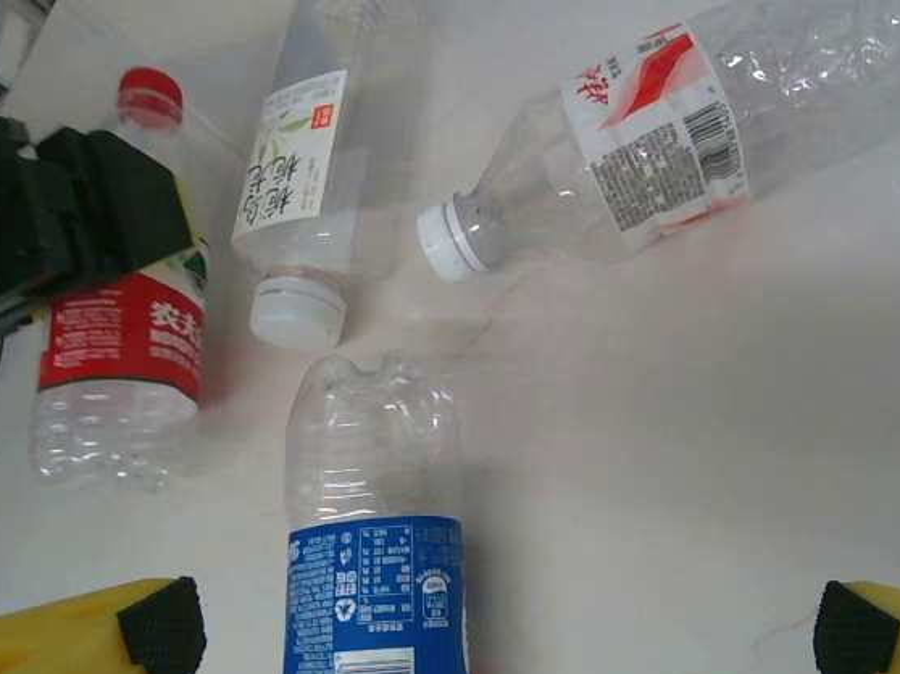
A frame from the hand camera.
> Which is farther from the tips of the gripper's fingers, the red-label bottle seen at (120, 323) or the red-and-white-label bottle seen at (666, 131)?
red-label bottle
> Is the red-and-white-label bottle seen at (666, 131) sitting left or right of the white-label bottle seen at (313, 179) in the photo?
right
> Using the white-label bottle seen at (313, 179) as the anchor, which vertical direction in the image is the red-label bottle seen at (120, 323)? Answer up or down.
down
